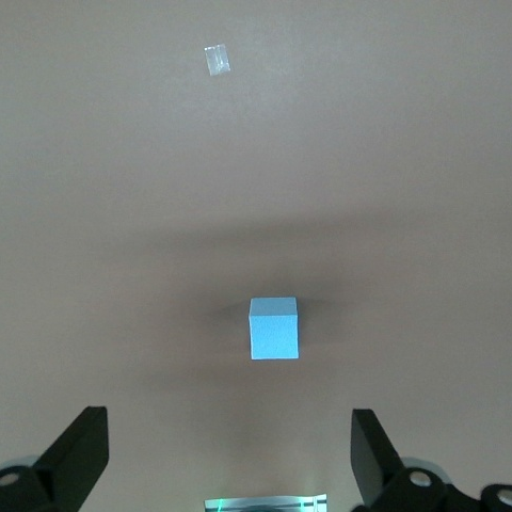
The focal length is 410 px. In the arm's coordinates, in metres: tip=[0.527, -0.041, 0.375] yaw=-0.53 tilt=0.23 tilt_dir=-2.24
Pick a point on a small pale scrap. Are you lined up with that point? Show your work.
Small pale scrap: at (217, 56)
Where the gripper would land: (257, 216)
Offset right in the image: about -0.043 m
Offset up in the image: about 0.189 m
Image right, in the arm's axes = (cos(yaw), sin(yaw)) = (cos(-0.53), sin(-0.53)) = (0.863, -0.506)
Image up, in the arm's axes = (-sin(yaw), cos(yaw)) = (0.506, 0.863)
Move = offset right * image right + offset up * image up = -0.043 * (0.863, -0.506) + 0.189 * (0.506, 0.863) = (0.059, 0.185) m
Target = tip + move = (0.527, -0.041) + (0.059, 0.185) = (0.586, 0.144) m
Length of the move = sqrt(0.059^2 + 0.185^2) = 0.194 m
Lined up (within 0.02 m)? 0.194 >= 0.02, so no
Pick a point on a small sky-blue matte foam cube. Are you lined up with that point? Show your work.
Small sky-blue matte foam cube: at (273, 319)
Where the gripper would land: (257, 216)
Offset right in the image: about 0.019 m
Offset up in the image: about -0.114 m
Image right, in the arm's axes = (cos(yaw), sin(yaw)) = (cos(-0.53), sin(-0.53)) = (0.863, -0.506)
Image up, in the arm's axes = (-sin(yaw), cos(yaw)) = (0.506, 0.863)
Move = offset right * image right + offset up * image up = 0.019 * (0.863, -0.506) + (-0.114) * (0.506, 0.863) = (-0.041, -0.108) m
Target = tip + move = (0.527, -0.041) + (-0.041, -0.108) = (0.486, -0.149) m
Length of the move = sqrt((-0.041)^2 + (-0.108)^2) = 0.116 m
Lined up (within 0.02 m)? 0.116 >= 0.02, so no
